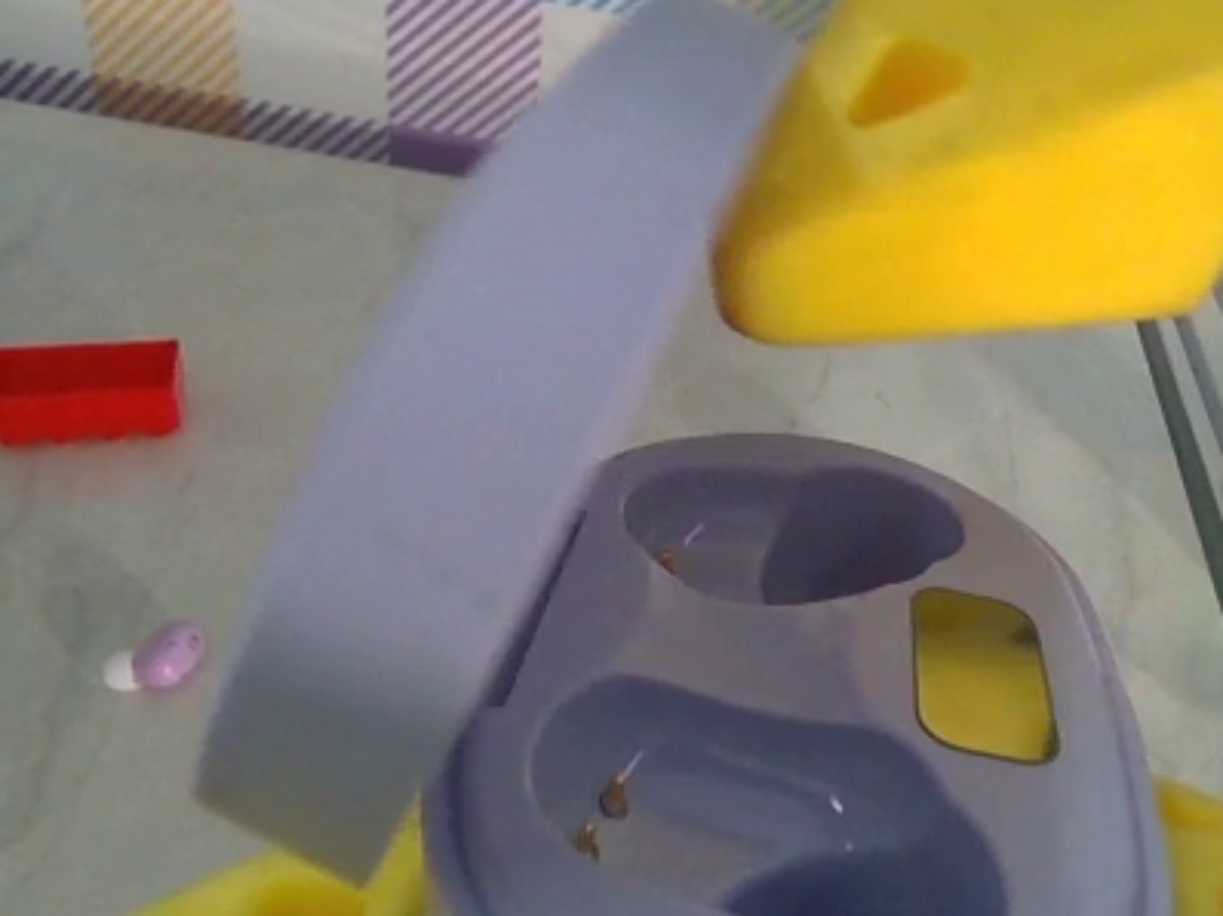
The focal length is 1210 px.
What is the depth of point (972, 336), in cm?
59.6
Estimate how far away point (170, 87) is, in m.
0.709
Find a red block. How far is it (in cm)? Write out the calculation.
Position in the image: (47, 391)
Opposite edges: (75, 344), (80, 439)
Span in pixels = sqrt((80 - 75)^2 + (439 - 344)^2) = 95 px
Actual span: about 3.6 cm
Depth = focal length * actual span / span in pixels = 1210 * 3.6 / 95 = 45.9 cm
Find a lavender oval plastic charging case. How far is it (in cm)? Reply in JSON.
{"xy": [742, 868], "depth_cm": 6.4}
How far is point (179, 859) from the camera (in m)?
0.319
